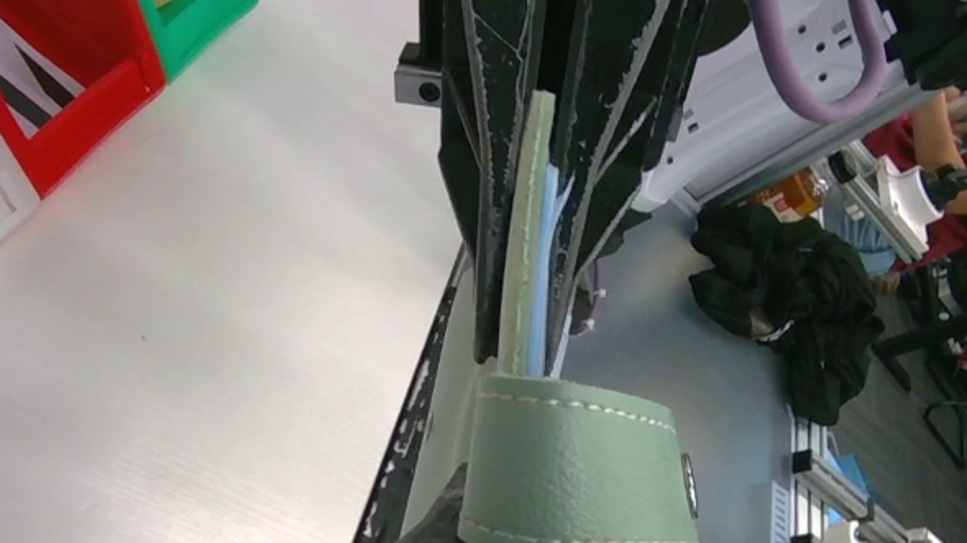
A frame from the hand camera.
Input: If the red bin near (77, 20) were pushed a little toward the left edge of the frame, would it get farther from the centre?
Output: yes
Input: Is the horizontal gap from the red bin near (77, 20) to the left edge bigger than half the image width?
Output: no
